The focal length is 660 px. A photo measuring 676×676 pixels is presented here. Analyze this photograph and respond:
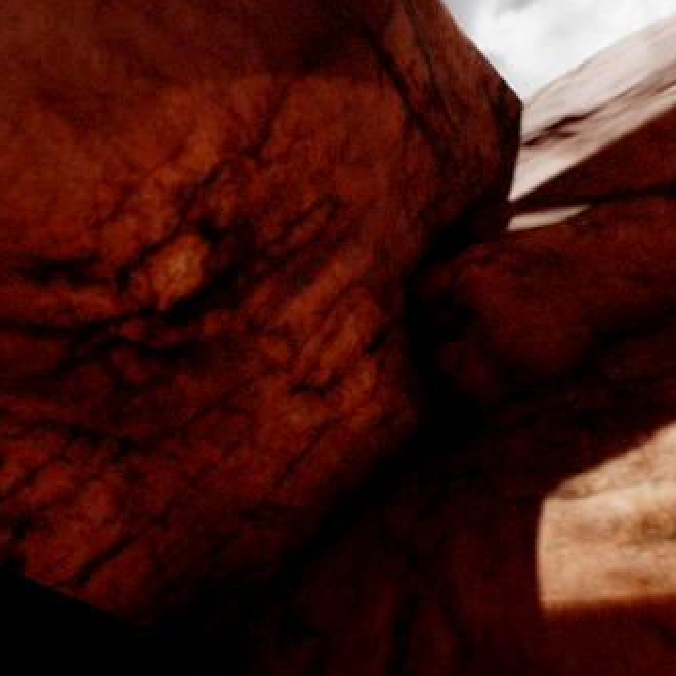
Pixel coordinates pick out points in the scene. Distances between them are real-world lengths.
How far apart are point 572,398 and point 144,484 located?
4.22 meters

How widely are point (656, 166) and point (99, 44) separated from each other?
6094 millimetres

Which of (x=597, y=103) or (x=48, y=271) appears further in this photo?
(x=597, y=103)

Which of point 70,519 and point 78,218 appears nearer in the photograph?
point 78,218

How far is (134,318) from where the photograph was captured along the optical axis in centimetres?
593

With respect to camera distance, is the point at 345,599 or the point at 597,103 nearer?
the point at 345,599

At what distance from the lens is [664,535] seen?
475 centimetres

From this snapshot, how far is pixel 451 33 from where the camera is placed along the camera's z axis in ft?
31.1

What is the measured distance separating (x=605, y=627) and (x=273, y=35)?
5.81m

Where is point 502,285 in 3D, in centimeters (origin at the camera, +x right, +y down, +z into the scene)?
(187, -60, 719)

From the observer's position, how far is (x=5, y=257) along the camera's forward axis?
17.6 ft

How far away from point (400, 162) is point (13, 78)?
13.2 ft

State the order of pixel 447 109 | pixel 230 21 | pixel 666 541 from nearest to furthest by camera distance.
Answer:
pixel 666 541
pixel 230 21
pixel 447 109

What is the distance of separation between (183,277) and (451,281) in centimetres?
309

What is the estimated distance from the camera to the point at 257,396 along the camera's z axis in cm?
671

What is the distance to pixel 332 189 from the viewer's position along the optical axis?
6542mm

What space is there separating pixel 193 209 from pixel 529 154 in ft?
17.5

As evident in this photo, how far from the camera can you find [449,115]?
8.46 meters

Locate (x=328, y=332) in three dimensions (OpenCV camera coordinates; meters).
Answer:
(-0.07, -0.07, 6.65)

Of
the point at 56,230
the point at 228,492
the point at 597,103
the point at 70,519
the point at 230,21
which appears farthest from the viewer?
the point at 597,103

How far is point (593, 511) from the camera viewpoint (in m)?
5.21

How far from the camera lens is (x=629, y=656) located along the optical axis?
4.45 metres

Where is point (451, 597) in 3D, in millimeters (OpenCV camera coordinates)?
(929, 2036, 5354)
